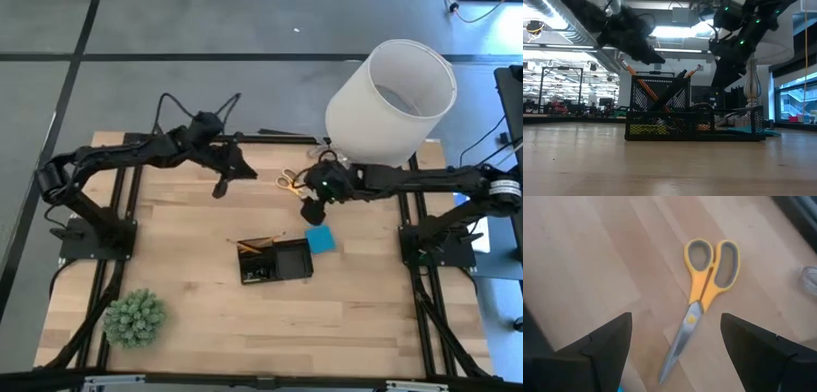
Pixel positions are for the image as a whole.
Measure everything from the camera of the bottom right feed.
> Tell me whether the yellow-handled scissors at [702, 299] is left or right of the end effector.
right
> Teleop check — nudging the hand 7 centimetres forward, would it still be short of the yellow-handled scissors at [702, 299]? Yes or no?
Yes
